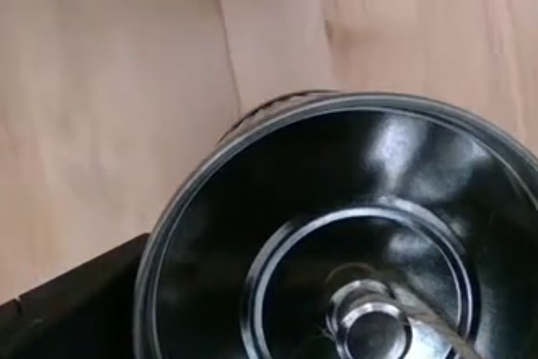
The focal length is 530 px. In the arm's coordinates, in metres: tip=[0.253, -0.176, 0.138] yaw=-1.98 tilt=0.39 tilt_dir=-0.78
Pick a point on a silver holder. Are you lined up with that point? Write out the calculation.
Silver holder: at (364, 304)
Going straight down, the gripper lands at: (356, 261)
Gap right in the picture ≈ -0.005 m
Gap up in the picture ≈ -0.002 m
Picture right, in the arm's axes = (cos(yaw), sin(yaw)) = (cos(-1.98), sin(-1.98)) = (-0.398, -0.917)
Picture up, in the arm's axes = (-sin(yaw), cos(yaw)) = (0.917, -0.398)
Move = gap right × picture right + gap up × picture up = -0.005 × (-0.398, -0.917) + (-0.002) × (0.917, -0.398) = (0.000, 0.005) m
Target = tip + move = (0.253, -0.176) + (0.000, 0.005) = (0.253, -0.171) m
Length of the move = √(0.000² + 0.005²) = 0.005 m
Lined up (within 0.02 m)? 0.005 < 0.02, so yes
